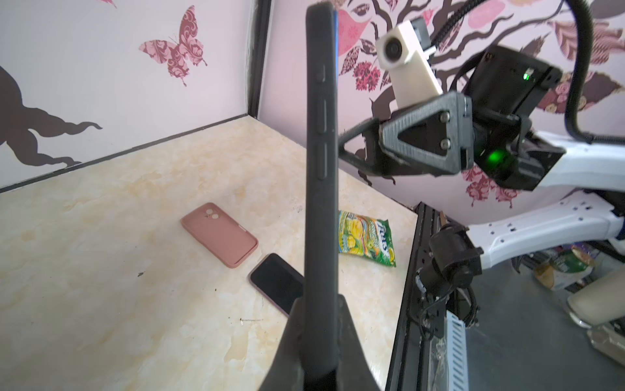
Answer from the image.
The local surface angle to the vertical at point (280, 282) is 89°.
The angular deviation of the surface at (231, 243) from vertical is 89°.
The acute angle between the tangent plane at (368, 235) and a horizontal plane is 8°.
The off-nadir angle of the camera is 51°.
